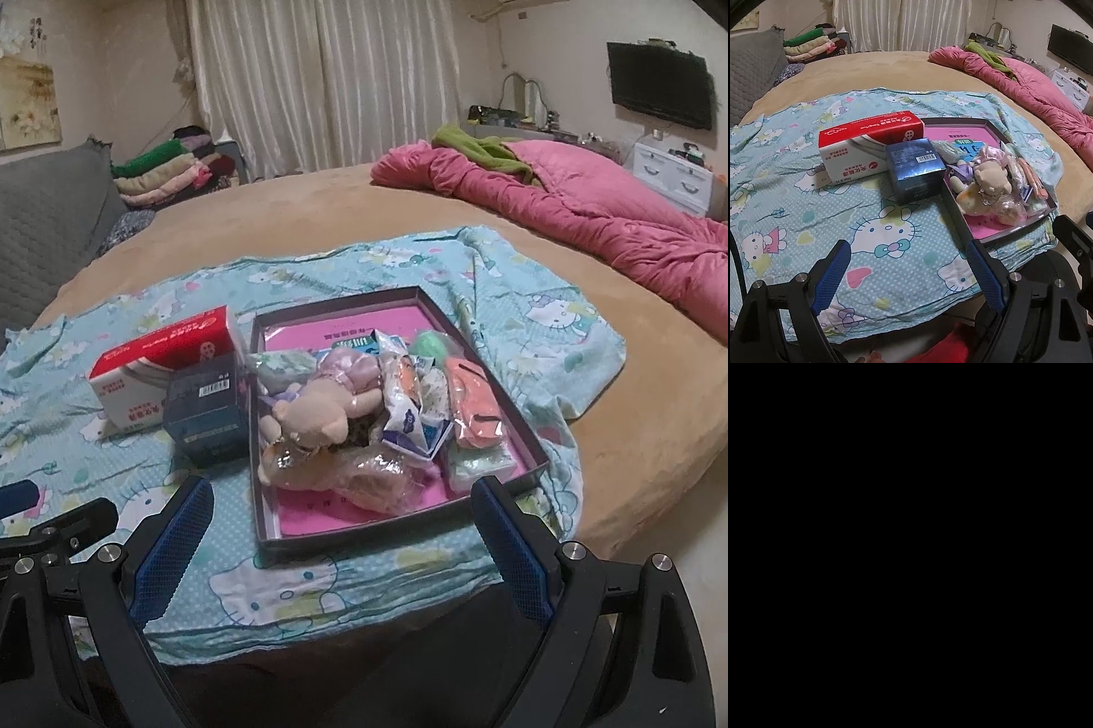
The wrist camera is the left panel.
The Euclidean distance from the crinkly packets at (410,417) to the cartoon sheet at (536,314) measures 12 inches.
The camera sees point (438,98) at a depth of 95 inches.
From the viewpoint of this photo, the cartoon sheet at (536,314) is 17 inches away.
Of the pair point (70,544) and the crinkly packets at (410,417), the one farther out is the crinkly packets at (410,417).
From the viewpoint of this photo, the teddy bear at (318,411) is 9 inches away.
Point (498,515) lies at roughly 4 inches from the camera.
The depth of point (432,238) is 27 inches.
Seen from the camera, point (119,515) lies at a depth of 10 inches.
